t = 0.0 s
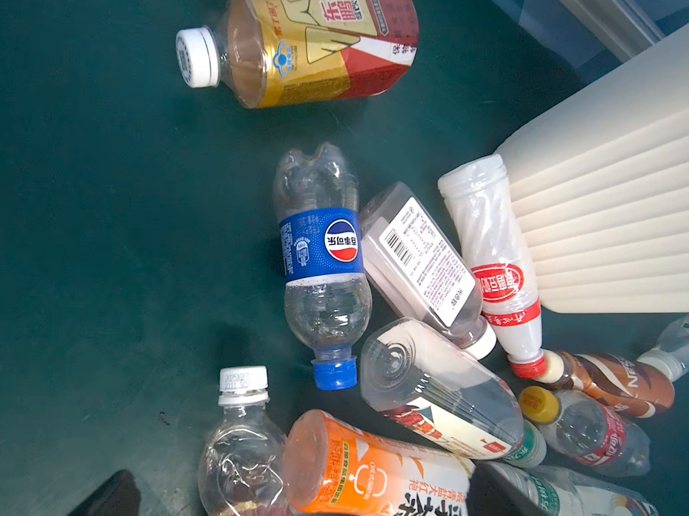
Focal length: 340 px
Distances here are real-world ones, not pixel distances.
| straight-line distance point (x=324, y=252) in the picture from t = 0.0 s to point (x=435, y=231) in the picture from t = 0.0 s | 11 centimetres |
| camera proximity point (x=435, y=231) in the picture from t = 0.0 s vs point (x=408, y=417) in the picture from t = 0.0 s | Point (x=408, y=417) in the picture from t = 0.0 s |
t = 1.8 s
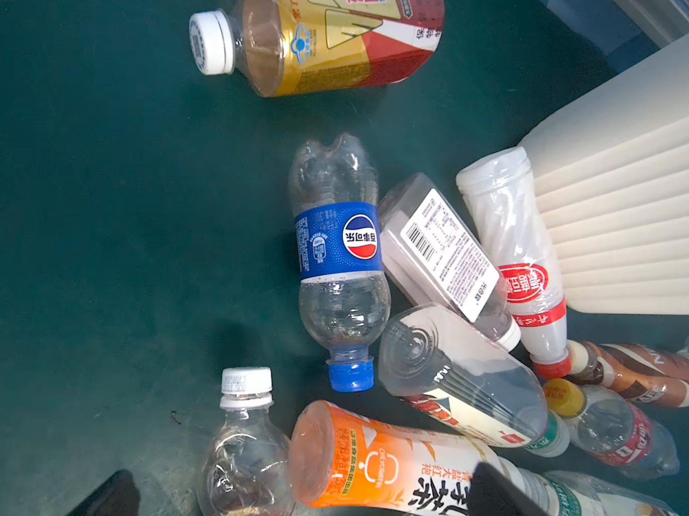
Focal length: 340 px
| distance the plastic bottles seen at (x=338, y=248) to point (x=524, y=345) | 22 centimetres |
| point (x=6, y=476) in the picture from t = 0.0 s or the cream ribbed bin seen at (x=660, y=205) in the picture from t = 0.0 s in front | Point (x=6, y=476) in the picture from t = 0.0 s |
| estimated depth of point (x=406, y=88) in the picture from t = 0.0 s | 37 centimetres |
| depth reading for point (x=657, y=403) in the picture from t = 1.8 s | 38 centimetres |
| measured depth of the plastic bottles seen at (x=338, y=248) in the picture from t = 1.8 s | 22 centimetres |
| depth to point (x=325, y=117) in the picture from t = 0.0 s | 31 centimetres |
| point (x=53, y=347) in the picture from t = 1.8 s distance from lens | 17 centimetres |
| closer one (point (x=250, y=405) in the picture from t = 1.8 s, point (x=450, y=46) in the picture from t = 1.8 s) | Point (x=250, y=405) in the picture from t = 1.8 s |
